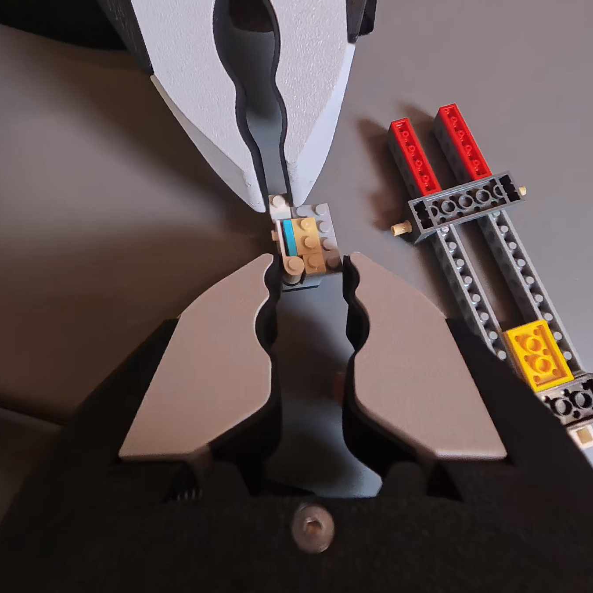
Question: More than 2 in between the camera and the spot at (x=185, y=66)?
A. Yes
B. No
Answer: A.

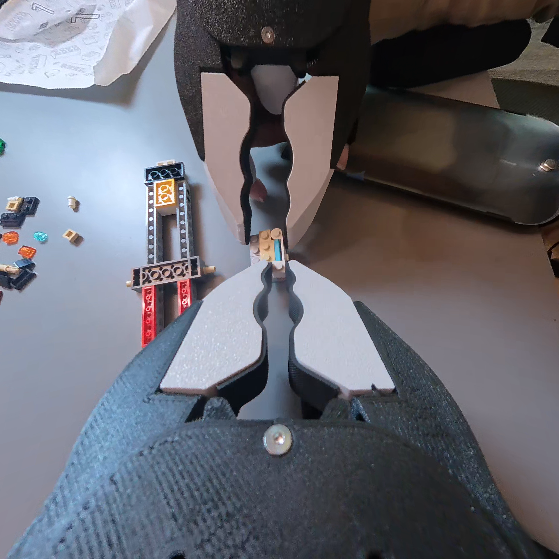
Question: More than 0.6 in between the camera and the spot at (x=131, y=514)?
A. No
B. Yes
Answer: B.

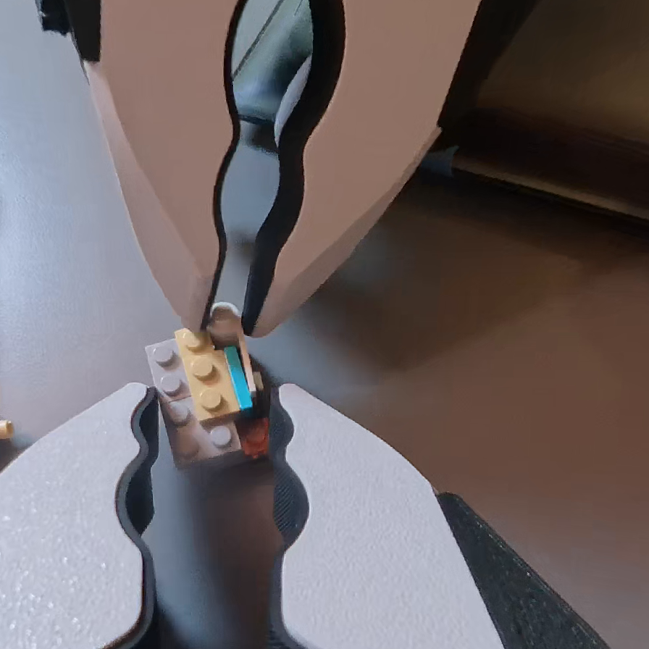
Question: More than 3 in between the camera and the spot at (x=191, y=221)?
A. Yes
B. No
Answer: A.

